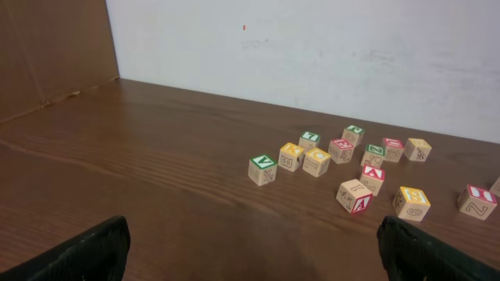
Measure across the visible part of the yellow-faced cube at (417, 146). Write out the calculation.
Actual size ≈ 3.8 cm
Edge pixels: (416, 160), (419, 139)
Size in the image = √((419 − 416)² + (160 − 139)²) = 21 px
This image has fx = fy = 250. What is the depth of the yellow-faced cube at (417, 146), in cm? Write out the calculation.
Depth = focal length × actual size ÷ size in the image = 250 × 3.8 ÷ 21 = 45.2 cm
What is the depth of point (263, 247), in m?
0.28
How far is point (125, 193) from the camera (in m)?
0.33
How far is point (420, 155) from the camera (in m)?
0.45
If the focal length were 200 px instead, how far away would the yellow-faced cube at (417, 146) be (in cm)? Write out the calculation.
Depth = focal length × actual size ÷ size in the image = 200 × 3.8 ÷ 21 = 36.2 cm
